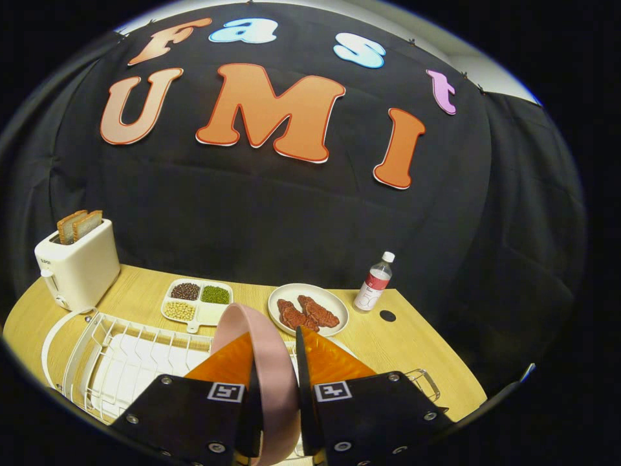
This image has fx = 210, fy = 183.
Measure the straight-line distance from the surface at (122,153) to the surface at (347,367). (Unit: metres) Reply in plain English.
=> It's about 0.709 metres.
Depth to the surface at (170,252), please. (Unit: metres) Reply in plain English.
=> About 0.534 metres from the camera.
Let me check the distance from the surface at (263,263) to the surface at (129,285). (Unit: metres) Reply in plain English.
=> I get 0.387 metres.
